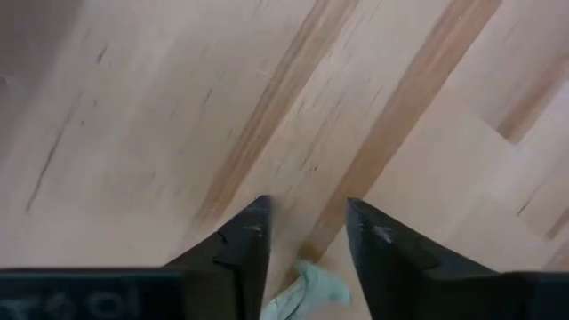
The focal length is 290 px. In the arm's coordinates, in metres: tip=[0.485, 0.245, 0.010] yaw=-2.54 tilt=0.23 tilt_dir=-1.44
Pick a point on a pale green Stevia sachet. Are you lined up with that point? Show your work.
Pale green Stevia sachet: pixel (306, 286)
Where the gripper would land: (309, 207)
Offset right in the image ≈ 0.000 m
Offset up in the image ≈ -0.036 m
Image right, in the arm's axes = (cos(yaw), sin(yaw)) = (cos(-2.54), sin(-2.54)) = (-0.824, -0.566)
Image up, in the arm's axes = (-sin(yaw), cos(yaw)) = (0.566, -0.824)
Move = offset right * image right + offset up * image up = 0.000 * (-0.824, -0.566) + (-0.036) * (0.566, -0.824) = (-0.020, 0.030) m
Goal = tip + move = (0.485, 0.245) + (-0.020, 0.030) = (0.465, 0.275) m
Length of the move = sqrt((-0.020)^2 + 0.030^2) = 0.036 m
Lined up (within 0.02 m)? 0.036 >= 0.02, so no
